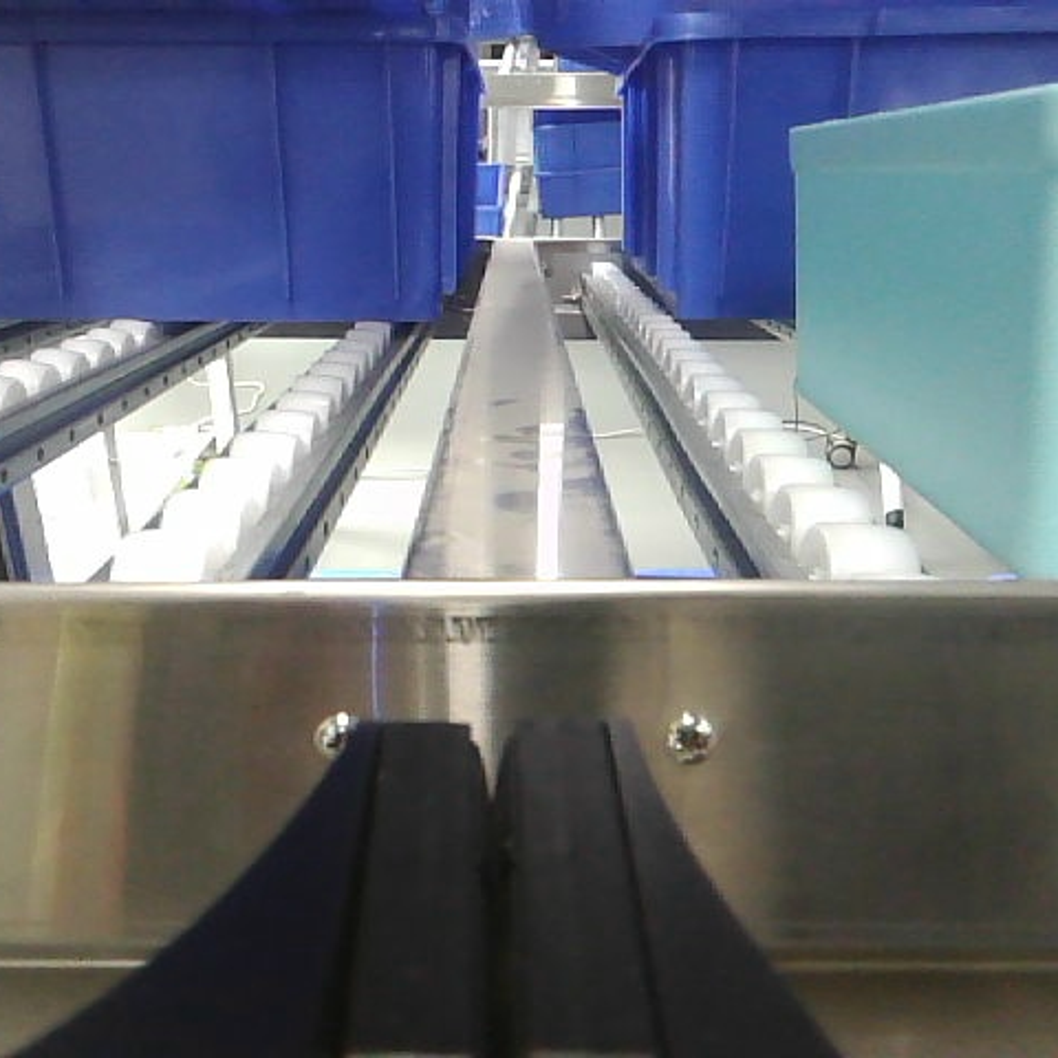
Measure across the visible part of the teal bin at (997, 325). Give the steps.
Actual size ~ 10.4 cm
Opposite edges: (997, 95), (997, 558)
Apparent size = 558 - 95 = 463 px
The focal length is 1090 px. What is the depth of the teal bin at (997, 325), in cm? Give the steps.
Distance from the camera = focal length * actual size / apparent size = 1090 * 10.4 / 463 = 24.5 cm
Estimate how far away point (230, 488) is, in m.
0.349
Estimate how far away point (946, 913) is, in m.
0.192
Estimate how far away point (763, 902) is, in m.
0.195
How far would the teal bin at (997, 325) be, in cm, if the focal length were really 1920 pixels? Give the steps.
Distance from the camera = focal length * actual size / apparent size = 1920 * 10.4 / 463 = 43.1 cm
